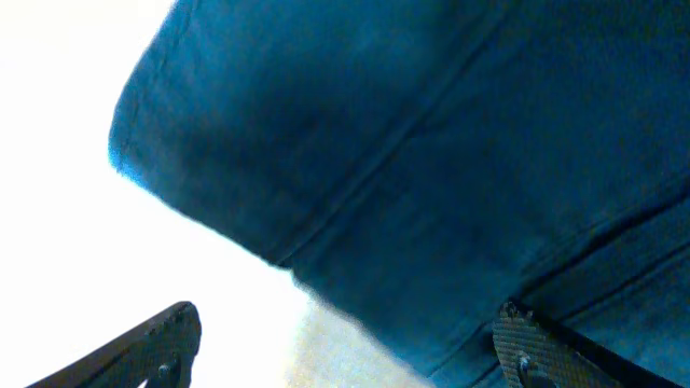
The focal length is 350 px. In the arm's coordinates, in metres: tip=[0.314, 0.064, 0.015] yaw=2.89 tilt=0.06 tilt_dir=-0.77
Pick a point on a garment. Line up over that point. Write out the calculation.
Garment: at (429, 147)
Where the gripper would land: (349, 264)
Offset right in the image: about 0.023 m
Offset up in the image: about 0.041 m
Image right, in the arm's axes = (cos(yaw), sin(yaw)) = (cos(2.89), sin(2.89)) = (-0.969, 0.249)
Image up, in the arm's axes = (-sin(yaw), cos(yaw)) = (-0.249, -0.969)
Move = offset right * image right + offset up * image up = 0.023 * (-0.969, 0.249) + 0.041 * (-0.249, -0.969) = (-0.032, -0.034) m
New position = tip + move = (0.314, 0.064) + (-0.032, -0.034) = (0.282, 0.030) m
Distance to move = sqrt((-0.032)^2 + (-0.034)^2) = 0.047 m
Lined up already (within 0.02 m)? 0.047 >= 0.02, so no
